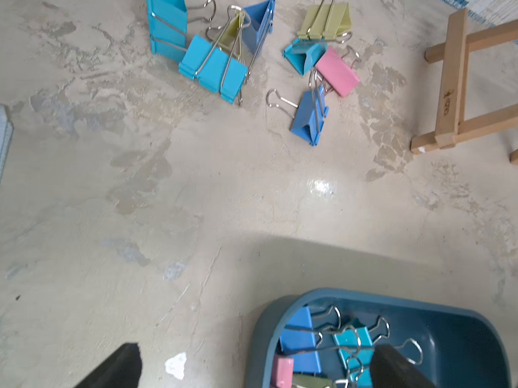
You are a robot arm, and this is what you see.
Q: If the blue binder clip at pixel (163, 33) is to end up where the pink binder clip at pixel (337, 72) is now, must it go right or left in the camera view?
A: right
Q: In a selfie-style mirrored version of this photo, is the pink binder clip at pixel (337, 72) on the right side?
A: no
